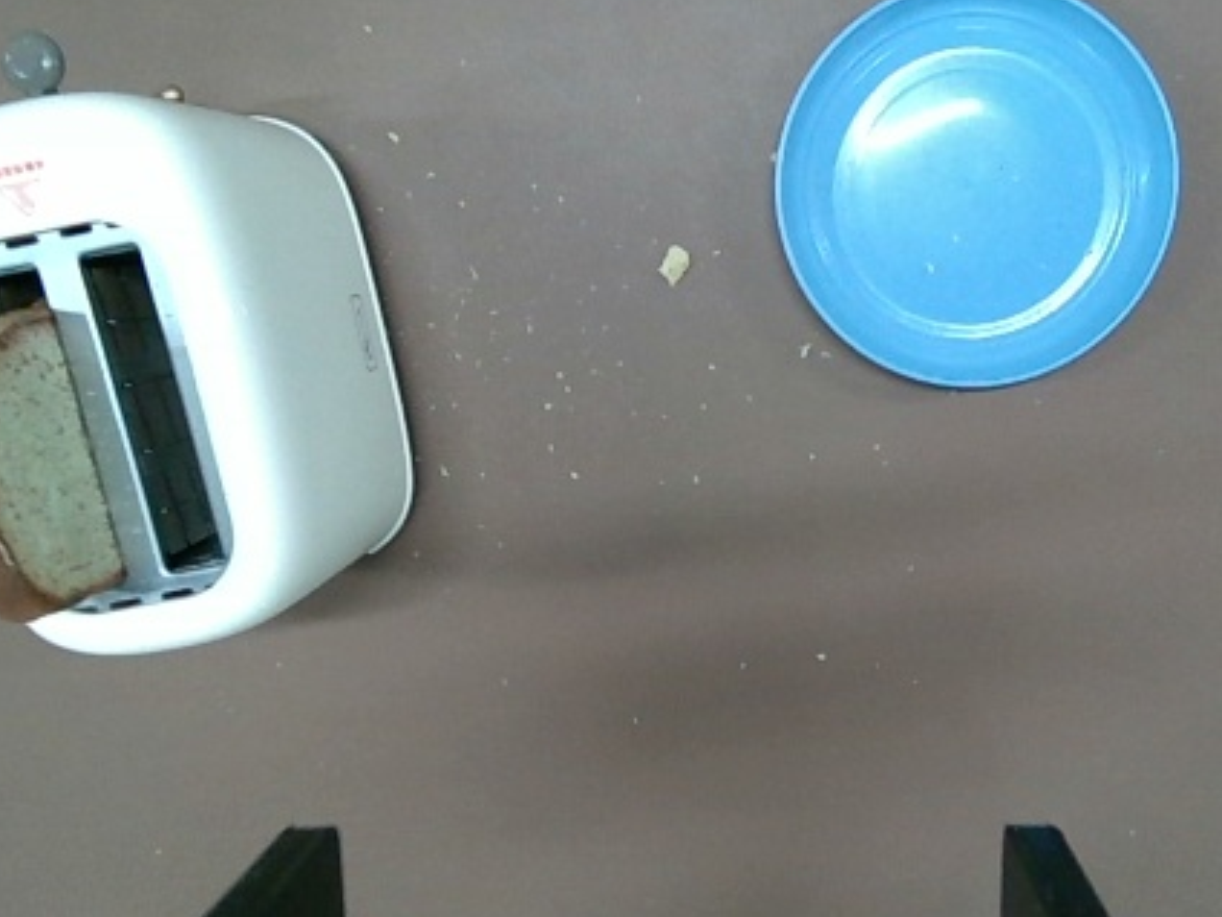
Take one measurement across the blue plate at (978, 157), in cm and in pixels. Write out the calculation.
Physical span ≈ 19.8 cm
Edges: (776, 180), (1177, 180)
Span in the image = 1177 - 776 = 401 px
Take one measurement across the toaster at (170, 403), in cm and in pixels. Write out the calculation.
Physical span ≈ 21.6 cm
Edges: (87, 94), (233, 634)
Span in the image = √((233 - 87)² + (634 - 94)²) = 559 px
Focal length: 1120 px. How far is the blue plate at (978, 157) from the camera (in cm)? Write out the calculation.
Distance = focal length × physical span / span in the image = 1120 × 19.8 / 401 = 55.3 cm
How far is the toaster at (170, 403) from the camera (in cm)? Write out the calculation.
Distance = focal length × physical span / span in the image = 1120 × 21.6 / 559 = 43.3 cm
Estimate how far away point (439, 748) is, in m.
0.630
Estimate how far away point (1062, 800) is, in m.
0.627
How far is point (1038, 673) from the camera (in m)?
0.615
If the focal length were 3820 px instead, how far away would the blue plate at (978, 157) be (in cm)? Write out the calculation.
Distance = focal length × physical span / span in the image = 3820 × 19.8 / 401 = 188.6 cm
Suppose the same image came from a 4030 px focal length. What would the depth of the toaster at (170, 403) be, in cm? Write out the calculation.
Distance = focal length × physical span / span in the image = 4030 × 21.6 / 559 = 155.7 cm
